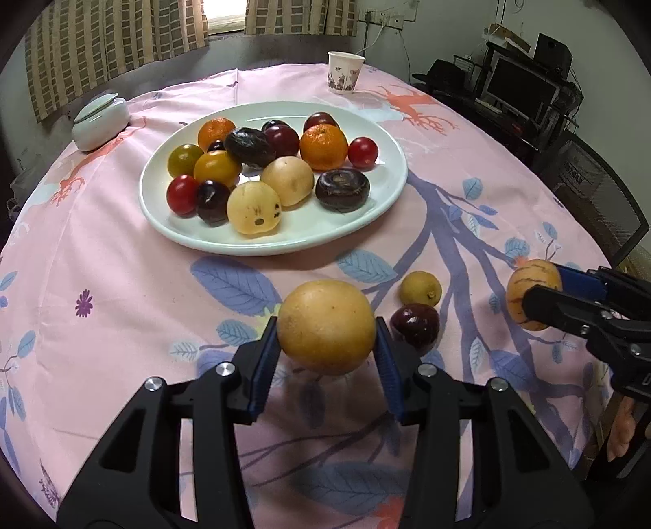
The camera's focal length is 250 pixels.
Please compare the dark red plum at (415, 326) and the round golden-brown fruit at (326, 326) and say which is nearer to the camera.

round golden-brown fruit

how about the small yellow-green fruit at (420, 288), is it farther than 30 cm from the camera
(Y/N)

N

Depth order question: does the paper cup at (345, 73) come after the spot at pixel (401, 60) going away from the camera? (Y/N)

N

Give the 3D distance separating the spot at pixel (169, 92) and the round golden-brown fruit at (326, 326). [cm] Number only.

66.7

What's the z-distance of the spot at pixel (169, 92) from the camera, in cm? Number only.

42.6

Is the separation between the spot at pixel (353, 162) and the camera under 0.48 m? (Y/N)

Y

